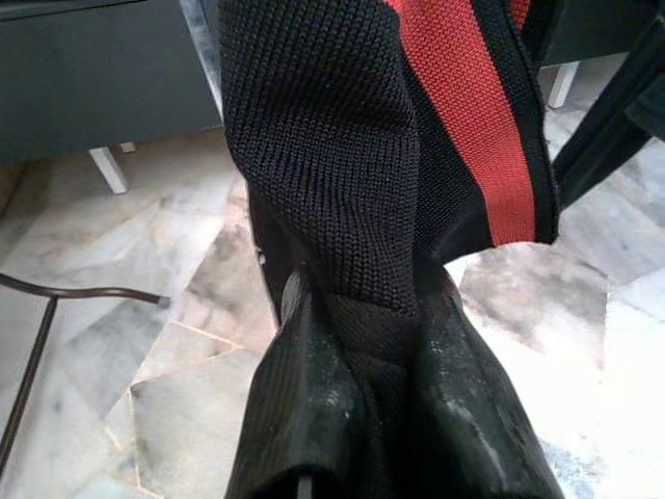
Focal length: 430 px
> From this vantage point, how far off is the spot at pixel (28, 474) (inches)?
29.5
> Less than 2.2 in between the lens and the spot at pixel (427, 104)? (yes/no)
no
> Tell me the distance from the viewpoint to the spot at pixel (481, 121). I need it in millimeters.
86
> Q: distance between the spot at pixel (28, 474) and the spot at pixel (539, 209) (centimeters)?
97.0
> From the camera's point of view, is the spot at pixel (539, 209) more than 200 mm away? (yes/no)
no
